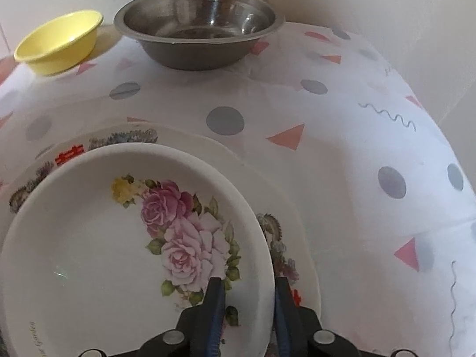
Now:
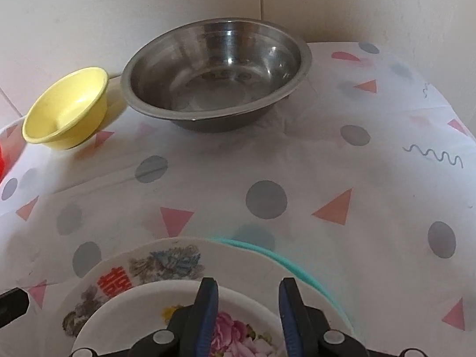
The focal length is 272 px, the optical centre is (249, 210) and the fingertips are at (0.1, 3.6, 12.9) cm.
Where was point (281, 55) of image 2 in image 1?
[257, 19]
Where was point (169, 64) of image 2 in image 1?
[160, 15]
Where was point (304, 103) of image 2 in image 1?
[270, 59]
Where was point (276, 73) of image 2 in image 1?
[249, 31]
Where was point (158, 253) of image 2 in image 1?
[118, 134]
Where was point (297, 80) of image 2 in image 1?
[267, 31]
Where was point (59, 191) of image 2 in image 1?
[35, 107]
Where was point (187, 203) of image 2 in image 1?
[151, 116]
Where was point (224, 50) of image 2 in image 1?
[208, 13]
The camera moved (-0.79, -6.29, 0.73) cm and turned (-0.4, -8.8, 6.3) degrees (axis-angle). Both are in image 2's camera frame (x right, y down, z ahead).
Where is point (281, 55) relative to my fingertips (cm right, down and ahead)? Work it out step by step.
In image 1: (257, 19)
Lens distortion: too large to triangulate
Depth ≈ 23.7 cm
Right of the camera ≈ 3.2 cm
Down from the camera ≈ -15.4 cm
From the fingertips = (right, down, depth) - fingertips = (3.2, -15.4, 23.7) - (0.1, 3.6, 12.9) = (3.1, -19.0, 10.8) cm
Would closing now pinch that exact spot? no
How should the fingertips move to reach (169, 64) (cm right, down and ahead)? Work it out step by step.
In image 1: (160, 15)
Lens distortion: too large to triangulate
Depth ≈ 25.0 cm
Right of the camera ≈ -8.6 cm
Down from the camera ≈ -15.6 cm
From the fingertips = (right, down, depth) - fingertips = (-8.6, -15.6, 25.0) - (0.1, 3.6, 12.9) = (-8.7, -19.2, 12.1) cm
Would closing now pinch that exact spot? no
